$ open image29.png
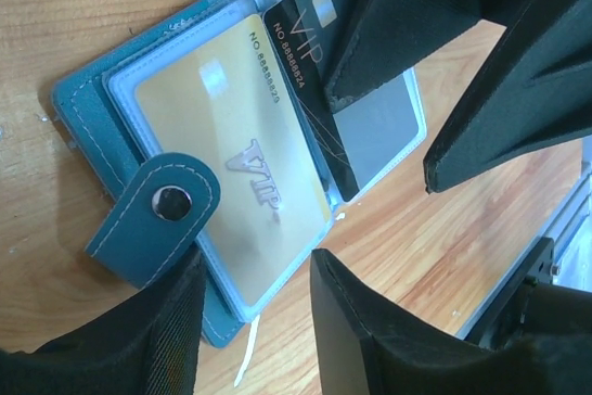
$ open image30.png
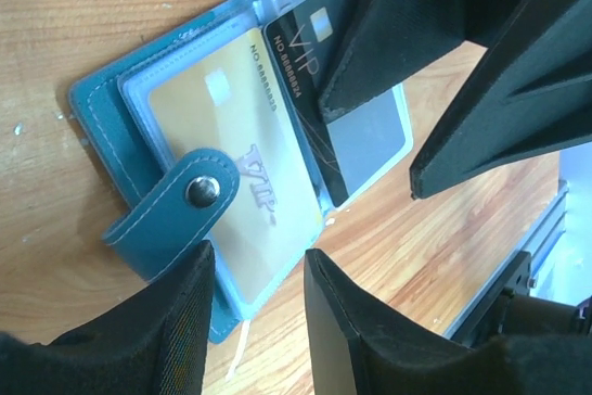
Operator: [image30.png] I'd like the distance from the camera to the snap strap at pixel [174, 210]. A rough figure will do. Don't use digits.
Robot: Thirteen centimetres
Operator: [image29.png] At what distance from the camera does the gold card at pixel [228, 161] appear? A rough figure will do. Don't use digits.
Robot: Fifteen centimetres
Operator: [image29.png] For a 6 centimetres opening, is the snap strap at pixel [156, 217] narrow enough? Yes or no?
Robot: Yes
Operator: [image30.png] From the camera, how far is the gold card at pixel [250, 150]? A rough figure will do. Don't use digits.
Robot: Seventeen centimetres
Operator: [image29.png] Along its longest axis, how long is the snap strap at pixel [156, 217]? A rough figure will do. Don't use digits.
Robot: Four centimetres
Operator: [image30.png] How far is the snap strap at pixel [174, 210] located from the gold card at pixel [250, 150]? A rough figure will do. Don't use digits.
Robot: Four centimetres
